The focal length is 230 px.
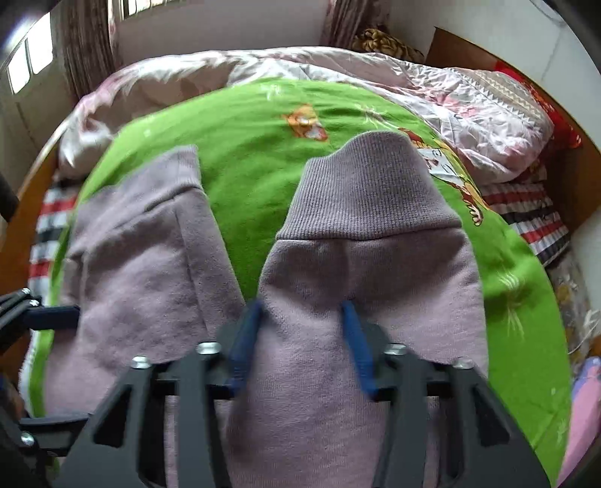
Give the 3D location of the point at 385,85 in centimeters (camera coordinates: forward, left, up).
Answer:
(71.6, -34.5, 66.4)

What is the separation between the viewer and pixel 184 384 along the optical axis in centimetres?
5.4

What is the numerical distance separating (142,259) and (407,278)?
0.14 metres

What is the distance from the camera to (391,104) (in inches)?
9.83

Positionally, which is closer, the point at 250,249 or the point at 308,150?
the point at 250,249

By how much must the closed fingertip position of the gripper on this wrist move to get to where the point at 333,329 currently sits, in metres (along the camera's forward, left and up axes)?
(-0.028, -0.014, 0.001)

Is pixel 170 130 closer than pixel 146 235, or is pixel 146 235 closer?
pixel 146 235

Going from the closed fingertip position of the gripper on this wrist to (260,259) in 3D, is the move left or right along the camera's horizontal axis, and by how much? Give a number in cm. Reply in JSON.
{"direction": "left", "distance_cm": 2.2}

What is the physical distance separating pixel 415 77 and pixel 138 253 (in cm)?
123.3

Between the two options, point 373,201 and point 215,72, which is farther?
point 215,72

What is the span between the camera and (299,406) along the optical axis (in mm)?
78

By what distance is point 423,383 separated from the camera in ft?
0.17

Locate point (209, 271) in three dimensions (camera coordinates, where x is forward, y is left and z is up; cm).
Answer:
(10.7, 4.4, -1.0)

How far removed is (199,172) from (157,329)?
0.337 ft

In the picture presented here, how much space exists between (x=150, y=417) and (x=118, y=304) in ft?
0.25

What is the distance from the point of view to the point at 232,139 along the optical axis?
16.5 cm

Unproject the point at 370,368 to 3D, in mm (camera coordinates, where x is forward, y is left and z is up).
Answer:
(66, -23, -38)

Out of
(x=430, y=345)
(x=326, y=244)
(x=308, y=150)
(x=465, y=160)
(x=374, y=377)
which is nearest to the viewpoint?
(x=374, y=377)

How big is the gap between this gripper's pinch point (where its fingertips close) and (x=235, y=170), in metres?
0.10

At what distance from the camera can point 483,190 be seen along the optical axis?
0.51 m

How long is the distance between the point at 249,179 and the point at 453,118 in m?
0.75

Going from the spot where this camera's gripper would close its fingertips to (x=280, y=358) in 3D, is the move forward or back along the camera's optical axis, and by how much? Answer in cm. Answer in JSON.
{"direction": "back", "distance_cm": 3.9}

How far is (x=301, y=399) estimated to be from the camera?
0.08 meters

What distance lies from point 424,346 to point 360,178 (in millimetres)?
90

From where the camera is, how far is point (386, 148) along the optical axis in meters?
0.12

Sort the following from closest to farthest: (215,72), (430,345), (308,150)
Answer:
1. (430,345)
2. (308,150)
3. (215,72)

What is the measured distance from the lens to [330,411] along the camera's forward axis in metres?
0.08
